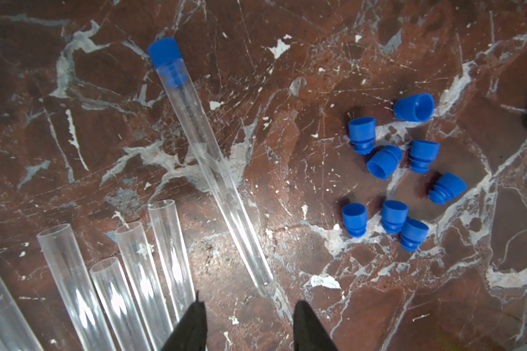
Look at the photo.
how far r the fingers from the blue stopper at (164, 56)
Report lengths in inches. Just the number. 4.7
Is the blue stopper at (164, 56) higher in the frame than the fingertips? yes
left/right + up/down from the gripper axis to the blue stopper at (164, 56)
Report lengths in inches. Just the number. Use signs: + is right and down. [-1.7, -3.4]
